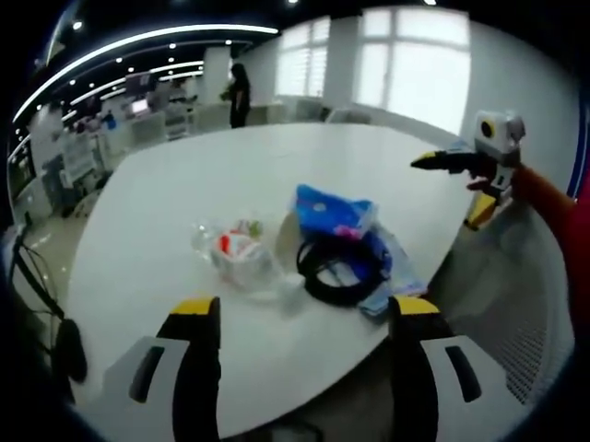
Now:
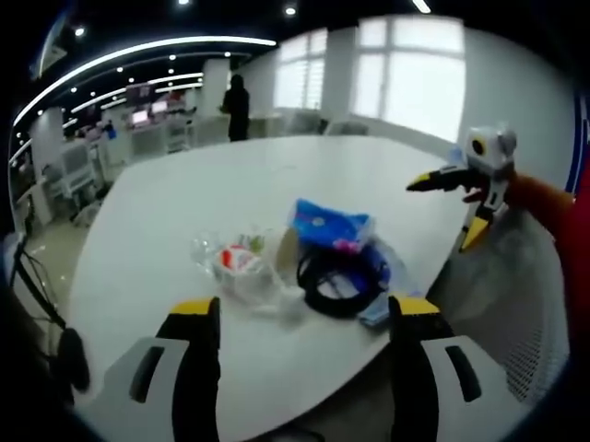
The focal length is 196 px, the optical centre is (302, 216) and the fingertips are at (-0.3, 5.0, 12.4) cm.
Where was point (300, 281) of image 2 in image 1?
[300, 268]
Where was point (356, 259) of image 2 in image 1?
[357, 246]
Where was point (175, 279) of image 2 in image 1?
[173, 267]
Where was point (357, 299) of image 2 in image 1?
[358, 288]
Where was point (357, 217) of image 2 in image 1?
[359, 203]
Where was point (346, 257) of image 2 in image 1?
[347, 243]
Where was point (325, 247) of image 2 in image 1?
[326, 233]
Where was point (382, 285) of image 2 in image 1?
[383, 274]
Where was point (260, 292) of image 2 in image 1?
[259, 279]
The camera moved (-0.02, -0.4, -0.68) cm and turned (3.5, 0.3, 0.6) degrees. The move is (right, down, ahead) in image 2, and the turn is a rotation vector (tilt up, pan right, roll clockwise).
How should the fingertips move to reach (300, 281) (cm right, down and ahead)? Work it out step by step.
Same point in image 1: (300, 268)
Lens distortion: small
Without the rotation = (300, 268) rotated by (-3.5, -0.3, -0.6) degrees = (300, 281)
Parallax in x = 300 - 300 = 0 px, too small to triangulate
Estimated depth ≈ 26.1 cm
Right of the camera ≈ -0.2 cm
Down from the camera ≈ 9.0 cm
From the fingertips = (right, down, depth) - fingertips = (-0.2, 9.0, 26.1) - (-0.3, 5.0, 12.4) = (0.1, 4.0, 13.7) cm
Would closing now pinch that exact spot? no
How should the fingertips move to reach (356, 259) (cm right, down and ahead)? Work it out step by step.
Same point in image 1: (357, 246)
Lens distortion: small
Without the rotation = (357, 246) rotated by (-3.5, -0.3, -0.6) degrees = (357, 258)
Parallax in x = 357 - 356 = 1 px, too small to triangulate
Estimated depth ≈ 28.0 cm
Right of the camera ≈ 8.0 cm
Down from the camera ≈ 6.4 cm
From the fingertips = (right, down, depth) - fingertips = (8.0, 6.4, 28.0) - (-0.3, 5.0, 12.4) = (8.3, 1.4, 15.6) cm
Would closing now pinch that exact spot? no
